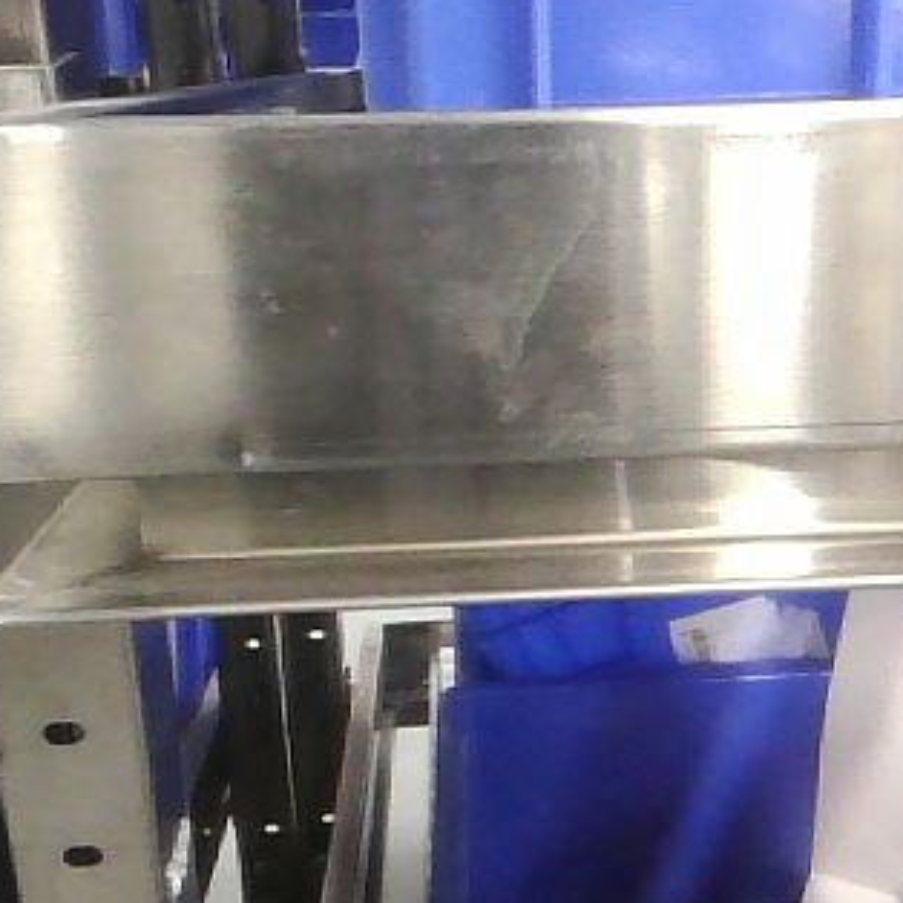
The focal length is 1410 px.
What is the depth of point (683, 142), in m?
0.270
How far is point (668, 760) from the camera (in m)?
0.907
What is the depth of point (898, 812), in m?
0.884
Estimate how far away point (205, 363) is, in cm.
27.5
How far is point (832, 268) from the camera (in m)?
0.277
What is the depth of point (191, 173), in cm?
26.7
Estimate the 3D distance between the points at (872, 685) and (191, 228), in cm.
69.8
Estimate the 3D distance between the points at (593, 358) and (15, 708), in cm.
26.8
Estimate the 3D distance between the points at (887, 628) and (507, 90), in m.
0.670
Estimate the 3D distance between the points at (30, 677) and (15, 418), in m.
0.201
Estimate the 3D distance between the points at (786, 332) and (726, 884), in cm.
72.5
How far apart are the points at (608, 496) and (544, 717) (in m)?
0.606
